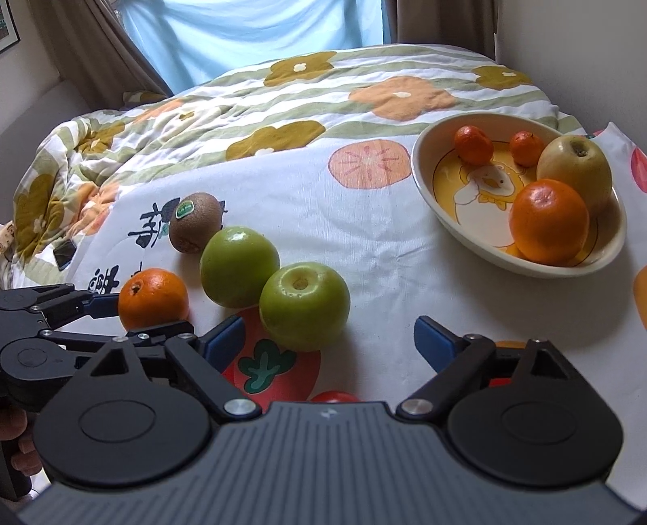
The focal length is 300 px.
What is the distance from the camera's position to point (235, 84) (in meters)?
1.005

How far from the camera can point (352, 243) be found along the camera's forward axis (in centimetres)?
22.6

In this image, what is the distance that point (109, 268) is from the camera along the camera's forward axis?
0.260m

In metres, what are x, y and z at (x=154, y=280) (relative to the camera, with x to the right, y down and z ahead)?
(-0.120, 0.022, 0.185)

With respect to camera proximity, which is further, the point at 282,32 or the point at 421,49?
the point at 282,32

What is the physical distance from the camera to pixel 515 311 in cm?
16.8

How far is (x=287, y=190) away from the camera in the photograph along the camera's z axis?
278 mm

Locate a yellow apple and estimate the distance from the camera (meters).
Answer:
[574,170], 0.162 meters

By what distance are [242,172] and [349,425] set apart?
11.93 inches

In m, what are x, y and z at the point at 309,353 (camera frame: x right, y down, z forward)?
(-0.011, 0.065, 0.180)

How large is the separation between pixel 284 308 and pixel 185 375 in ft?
0.275

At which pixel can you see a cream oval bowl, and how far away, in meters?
(424, 190), 0.200 meters

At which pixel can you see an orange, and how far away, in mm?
[548, 220], 151 mm

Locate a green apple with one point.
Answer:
[303, 307]

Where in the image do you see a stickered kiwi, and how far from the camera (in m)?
[196,226], 0.227 m

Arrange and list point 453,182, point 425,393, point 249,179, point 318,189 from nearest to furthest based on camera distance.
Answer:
point 425,393, point 453,182, point 318,189, point 249,179

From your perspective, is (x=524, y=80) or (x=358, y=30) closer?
(x=524, y=80)

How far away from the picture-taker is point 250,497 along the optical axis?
3.3 centimetres

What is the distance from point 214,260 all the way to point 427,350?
0.446ft

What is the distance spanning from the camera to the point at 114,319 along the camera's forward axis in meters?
0.220

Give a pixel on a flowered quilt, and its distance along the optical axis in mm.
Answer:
(283,101), 813 mm

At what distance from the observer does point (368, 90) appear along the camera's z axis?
768 mm

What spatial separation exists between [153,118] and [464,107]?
1033 mm
